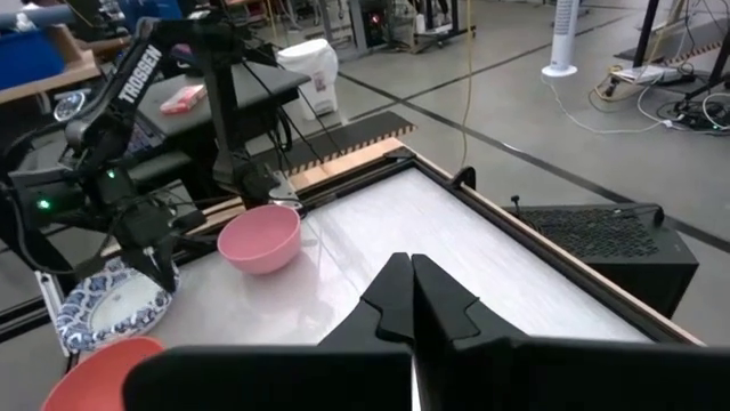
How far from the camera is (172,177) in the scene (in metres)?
1.05

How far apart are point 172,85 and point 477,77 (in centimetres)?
373.9

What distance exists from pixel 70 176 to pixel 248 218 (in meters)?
0.31

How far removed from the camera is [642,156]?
247.3 centimetres

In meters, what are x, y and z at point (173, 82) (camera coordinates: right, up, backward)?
(-0.719, 0.471, -1.369)

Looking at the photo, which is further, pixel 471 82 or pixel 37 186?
pixel 471 82

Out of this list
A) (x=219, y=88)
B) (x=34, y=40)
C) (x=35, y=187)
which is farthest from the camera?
(x=34, y=40)

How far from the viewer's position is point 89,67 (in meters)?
1.79

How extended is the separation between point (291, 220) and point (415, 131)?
280.2cm

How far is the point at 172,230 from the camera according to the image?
1.916 feet

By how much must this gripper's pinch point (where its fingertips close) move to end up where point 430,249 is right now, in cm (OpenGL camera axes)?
(10.5, -5.4, -57.6)

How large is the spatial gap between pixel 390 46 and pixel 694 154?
4.41m

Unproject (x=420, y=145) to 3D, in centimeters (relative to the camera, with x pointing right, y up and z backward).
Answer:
(44.7, 54.3, -315.2)

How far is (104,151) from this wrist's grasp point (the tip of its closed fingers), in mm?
570

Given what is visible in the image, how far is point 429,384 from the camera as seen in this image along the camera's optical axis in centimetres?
7.8

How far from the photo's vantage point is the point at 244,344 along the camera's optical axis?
581mm

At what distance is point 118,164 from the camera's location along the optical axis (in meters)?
0.54

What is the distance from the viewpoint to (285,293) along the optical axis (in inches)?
25.88

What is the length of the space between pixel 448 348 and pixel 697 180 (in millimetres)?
2879

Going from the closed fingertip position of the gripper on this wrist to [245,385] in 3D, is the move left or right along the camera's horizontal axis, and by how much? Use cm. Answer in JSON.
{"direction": "left", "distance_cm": 2.2}

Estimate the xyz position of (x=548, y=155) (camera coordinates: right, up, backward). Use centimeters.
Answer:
(130.6, 39.0, -267.8)

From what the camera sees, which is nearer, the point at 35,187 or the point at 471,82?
the point at 35,187

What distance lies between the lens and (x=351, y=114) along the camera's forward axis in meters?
3.89

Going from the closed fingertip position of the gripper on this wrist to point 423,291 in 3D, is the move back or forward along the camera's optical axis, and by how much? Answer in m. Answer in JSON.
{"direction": "back", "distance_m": 0.029}

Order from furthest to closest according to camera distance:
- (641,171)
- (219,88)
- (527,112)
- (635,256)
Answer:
(527,112) > (641,171) > (635,256) > (219,88)

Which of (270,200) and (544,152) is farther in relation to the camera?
(544,152)

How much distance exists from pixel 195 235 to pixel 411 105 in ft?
11.12
